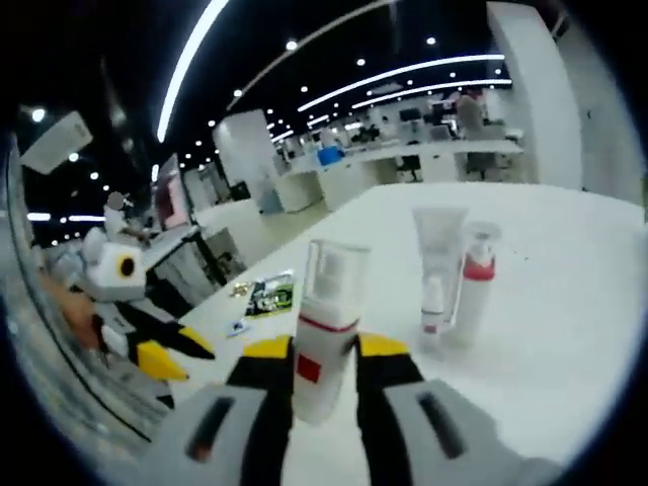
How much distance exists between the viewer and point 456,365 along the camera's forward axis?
197 millimetres

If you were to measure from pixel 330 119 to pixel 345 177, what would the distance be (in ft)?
12.790

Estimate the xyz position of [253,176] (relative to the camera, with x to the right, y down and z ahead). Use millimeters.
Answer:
(-1568, -1444, 4390)

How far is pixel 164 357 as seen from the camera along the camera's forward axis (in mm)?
114

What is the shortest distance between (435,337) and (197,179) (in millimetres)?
6097

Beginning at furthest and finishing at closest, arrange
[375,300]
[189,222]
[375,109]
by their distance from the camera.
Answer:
[375,109], [189,222], [375,300]

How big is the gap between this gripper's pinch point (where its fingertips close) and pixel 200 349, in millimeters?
147

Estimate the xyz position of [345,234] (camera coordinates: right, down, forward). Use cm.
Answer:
(6.6, -2.2, 64.9)

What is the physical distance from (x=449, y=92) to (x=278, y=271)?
592.8 centimetres

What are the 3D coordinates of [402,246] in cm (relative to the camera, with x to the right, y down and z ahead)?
(19.1, 1.2, 49.3)

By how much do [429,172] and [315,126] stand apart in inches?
175.69

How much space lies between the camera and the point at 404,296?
34.6 centimetres

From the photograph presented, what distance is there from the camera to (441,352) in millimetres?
223

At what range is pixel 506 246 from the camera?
34.1cm

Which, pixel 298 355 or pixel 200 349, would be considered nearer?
pixel 298 355

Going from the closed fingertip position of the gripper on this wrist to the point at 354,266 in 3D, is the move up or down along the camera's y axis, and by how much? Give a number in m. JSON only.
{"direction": "up", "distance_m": 0.044}

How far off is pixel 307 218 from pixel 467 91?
5.129 meters

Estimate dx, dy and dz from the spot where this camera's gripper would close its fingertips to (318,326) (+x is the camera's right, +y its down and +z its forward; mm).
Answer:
(-14, -15, -33)

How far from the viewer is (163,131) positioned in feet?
8.768

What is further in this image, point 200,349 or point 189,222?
point 189,222

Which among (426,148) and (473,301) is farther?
(426,148)

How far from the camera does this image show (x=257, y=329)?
0.376 meters

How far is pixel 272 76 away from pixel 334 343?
4510 millimetres

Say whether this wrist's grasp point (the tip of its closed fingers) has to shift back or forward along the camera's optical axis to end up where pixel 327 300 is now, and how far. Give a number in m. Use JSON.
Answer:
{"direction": "back", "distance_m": 0.032}

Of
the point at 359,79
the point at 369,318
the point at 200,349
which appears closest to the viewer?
the point at 200,349

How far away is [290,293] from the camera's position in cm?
45.5

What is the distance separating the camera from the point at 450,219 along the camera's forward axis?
0.596ft
